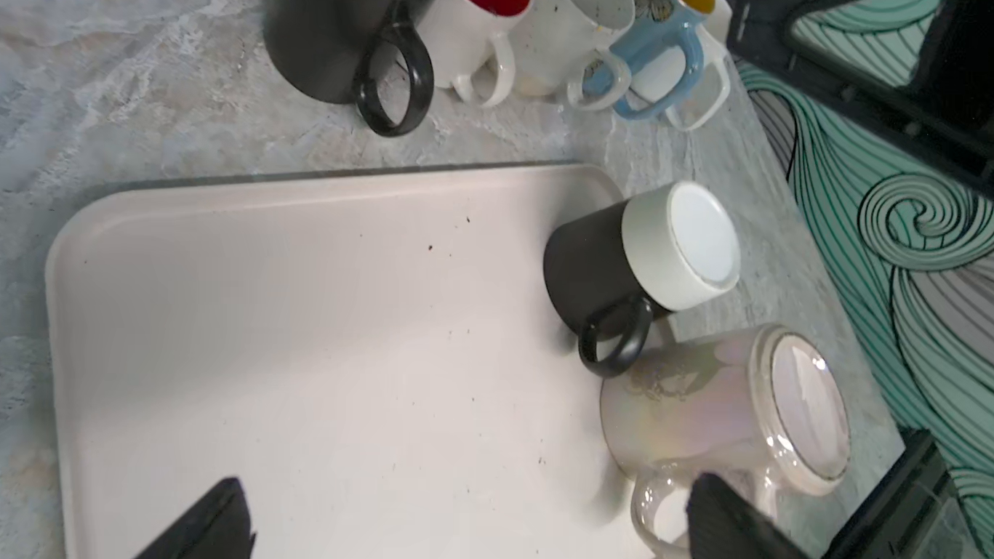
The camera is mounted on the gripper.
**If the gripper moves left in the camera's view, relative to the handle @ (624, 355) is it heading away from it or toward it?**
away from it

**From the camera's view, if a tape measure were pulled out from the gripper to reach the handle, which way would it extend, right or left?**
right

**With y pointing up, when moving the mouse from the blue mug to the handle, is the vertical offset positive or negative?**
negative

**In which direction, right or left, would the blue mug travel across the frame if it were taken away from the middle?**
right

